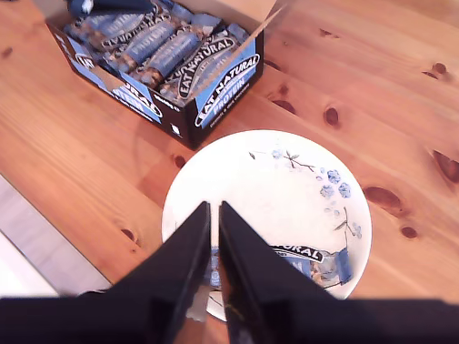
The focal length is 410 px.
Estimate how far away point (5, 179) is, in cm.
49.3
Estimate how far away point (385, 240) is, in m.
0.402
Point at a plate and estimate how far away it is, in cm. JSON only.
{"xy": [256, 181], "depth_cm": 44.3}
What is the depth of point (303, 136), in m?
0.477
